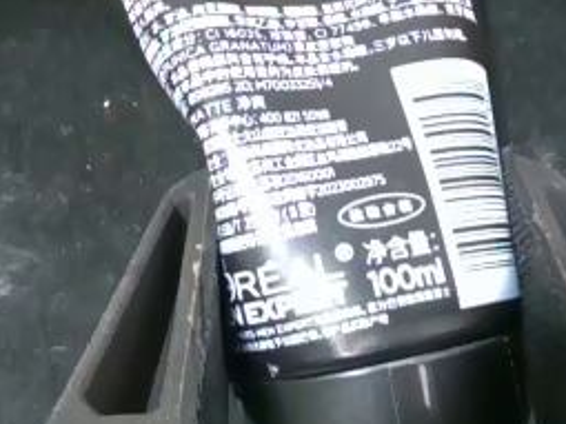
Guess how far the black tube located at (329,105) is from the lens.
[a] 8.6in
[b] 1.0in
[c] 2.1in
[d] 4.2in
d

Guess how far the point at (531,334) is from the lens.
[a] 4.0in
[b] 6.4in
a

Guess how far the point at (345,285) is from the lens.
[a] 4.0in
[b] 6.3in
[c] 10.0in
a

